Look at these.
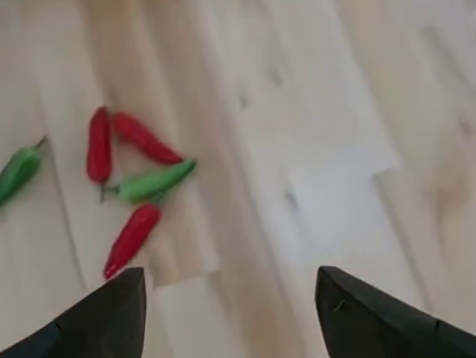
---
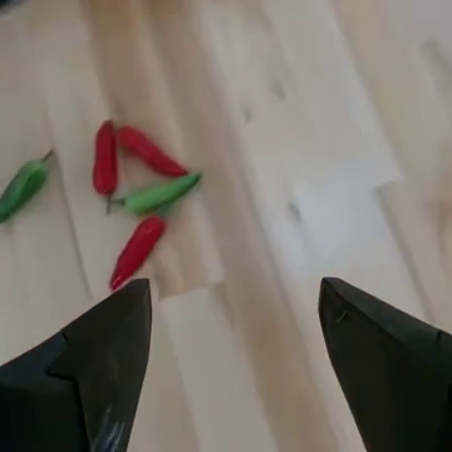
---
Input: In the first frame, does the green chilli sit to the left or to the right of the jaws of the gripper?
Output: left
